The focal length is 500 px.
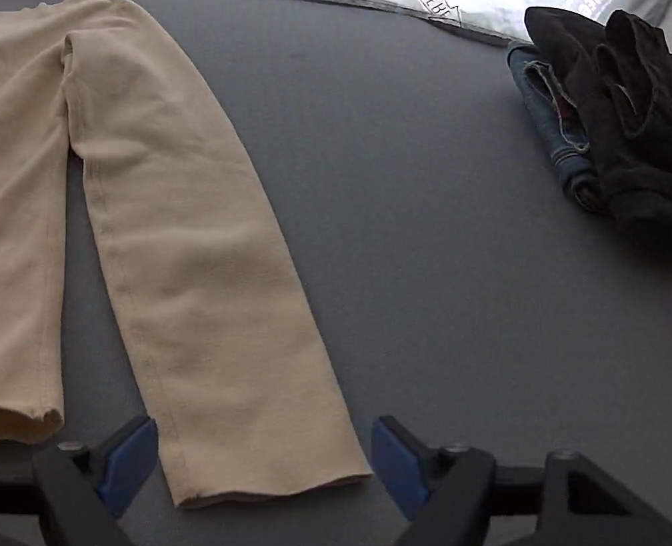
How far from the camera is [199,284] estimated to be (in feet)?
0.814

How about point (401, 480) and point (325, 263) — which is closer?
point (401, 480)

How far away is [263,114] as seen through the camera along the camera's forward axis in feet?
1.215

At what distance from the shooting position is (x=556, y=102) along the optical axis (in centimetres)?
44.7

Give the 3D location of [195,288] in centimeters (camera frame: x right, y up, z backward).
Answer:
(-7.1, -0.8, -24.5)

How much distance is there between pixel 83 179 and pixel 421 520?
0.287 m

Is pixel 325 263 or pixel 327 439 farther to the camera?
pixel 325 263

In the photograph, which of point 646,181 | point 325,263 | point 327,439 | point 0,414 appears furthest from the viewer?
point 646,181

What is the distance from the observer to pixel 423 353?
0.879 ft

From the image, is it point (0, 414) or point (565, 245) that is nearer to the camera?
point (0, 414)

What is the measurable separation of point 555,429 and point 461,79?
0.410 m

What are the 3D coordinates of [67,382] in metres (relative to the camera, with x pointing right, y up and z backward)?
(-0.122, -0.049, -0.199)

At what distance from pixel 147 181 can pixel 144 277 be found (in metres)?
0.076

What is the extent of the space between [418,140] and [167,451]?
0.321m

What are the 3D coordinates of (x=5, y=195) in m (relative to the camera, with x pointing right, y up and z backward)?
(-0.191, 0.049, -0.242)

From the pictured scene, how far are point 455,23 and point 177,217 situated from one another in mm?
571

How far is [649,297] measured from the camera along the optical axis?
14.88 inches

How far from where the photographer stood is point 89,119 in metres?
0.297

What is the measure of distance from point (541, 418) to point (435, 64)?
1.392ft

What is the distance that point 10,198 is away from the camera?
0.242 m

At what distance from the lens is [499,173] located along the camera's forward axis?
0.415m

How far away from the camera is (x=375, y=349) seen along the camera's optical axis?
0.852 feet

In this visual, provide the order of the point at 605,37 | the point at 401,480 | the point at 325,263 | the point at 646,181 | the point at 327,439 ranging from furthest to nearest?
the point at 605,37 → the point at 646,181 → the point at 325,263 → the point at 327,439 → the point at 401,480
